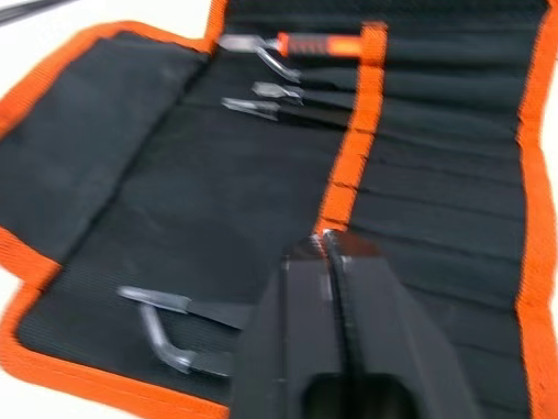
### how far apart the surface at (375, 334) and the orange strip at pixel (353, 132)
5.1 inches.

### How far from the camera would you say the orange handle at pixel (316, 44) is?
8.1 inches.

### depth from camera for the orange strip at pixel (353, 132)
7.2 inches.

### Give me the depth of the surface at (203, 162).
7.0 inches.

